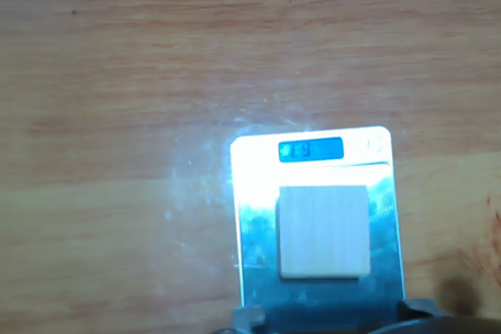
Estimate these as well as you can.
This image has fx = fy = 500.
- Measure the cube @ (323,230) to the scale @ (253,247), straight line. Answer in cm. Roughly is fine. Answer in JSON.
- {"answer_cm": 7}
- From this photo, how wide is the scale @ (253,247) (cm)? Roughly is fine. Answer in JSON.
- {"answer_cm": 10}
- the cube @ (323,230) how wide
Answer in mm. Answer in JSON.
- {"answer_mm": 49}
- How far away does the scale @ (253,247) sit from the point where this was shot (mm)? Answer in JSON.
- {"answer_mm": 324}
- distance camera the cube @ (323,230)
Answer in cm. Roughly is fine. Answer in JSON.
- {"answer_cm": 27}
